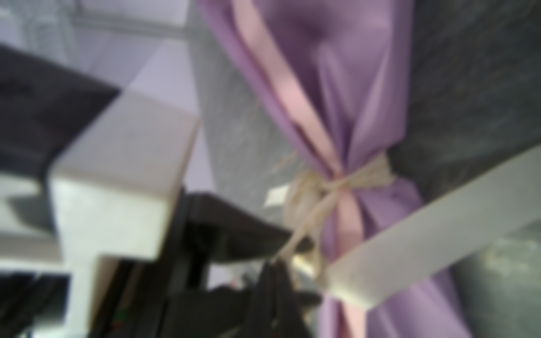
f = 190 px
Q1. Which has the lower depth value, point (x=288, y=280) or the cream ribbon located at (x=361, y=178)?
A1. Point (x=288, y=280)

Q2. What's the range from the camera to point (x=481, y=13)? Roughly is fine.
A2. 4 inches

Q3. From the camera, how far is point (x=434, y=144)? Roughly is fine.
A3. 5 inches

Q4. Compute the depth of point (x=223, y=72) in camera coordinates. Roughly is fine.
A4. 16 inches

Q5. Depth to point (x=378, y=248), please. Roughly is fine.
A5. 4 inches

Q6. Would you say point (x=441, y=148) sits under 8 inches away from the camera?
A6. Yes

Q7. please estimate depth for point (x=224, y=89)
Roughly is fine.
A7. 16 inches

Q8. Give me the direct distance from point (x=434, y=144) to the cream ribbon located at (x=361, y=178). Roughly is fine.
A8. 2 inches

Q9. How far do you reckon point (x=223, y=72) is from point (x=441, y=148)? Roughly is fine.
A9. 16 inches

